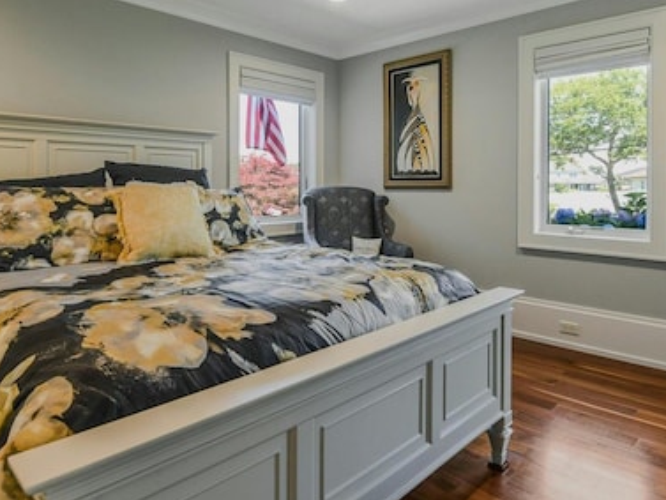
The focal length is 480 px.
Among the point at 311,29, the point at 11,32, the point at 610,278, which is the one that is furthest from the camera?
the point at 311,29

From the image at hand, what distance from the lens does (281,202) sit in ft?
14.0

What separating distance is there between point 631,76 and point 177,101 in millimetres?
3025

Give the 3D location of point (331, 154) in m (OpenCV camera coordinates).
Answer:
(-0.03, -0.93, 4.54)

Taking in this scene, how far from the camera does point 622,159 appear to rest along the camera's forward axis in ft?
10.4

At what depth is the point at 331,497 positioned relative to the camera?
137cm

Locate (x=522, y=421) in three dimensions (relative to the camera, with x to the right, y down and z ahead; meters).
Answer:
(0.88, 0.80, 2.43)

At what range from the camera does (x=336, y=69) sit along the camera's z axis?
4.49m

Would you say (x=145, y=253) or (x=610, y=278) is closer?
(x=145, y=253)

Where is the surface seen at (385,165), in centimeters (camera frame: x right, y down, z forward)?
(46, -77, 426)

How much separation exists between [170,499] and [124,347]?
33 centimetres

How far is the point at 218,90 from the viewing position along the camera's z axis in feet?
11.5

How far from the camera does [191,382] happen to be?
3.55 feet

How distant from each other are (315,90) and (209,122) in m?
1.21

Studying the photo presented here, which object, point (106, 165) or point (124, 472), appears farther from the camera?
point (106, 165)

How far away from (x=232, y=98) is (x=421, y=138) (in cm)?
160

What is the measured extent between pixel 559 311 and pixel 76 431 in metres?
3.26

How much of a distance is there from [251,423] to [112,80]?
2.68 metres

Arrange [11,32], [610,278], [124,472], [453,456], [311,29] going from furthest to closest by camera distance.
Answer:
[311,29], [610,278], [11,32], [453,456], [124,472]

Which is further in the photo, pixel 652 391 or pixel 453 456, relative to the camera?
pixel 652 391

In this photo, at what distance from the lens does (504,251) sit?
3667mm

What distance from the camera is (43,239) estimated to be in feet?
6.58

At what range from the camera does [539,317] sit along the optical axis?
3544mm
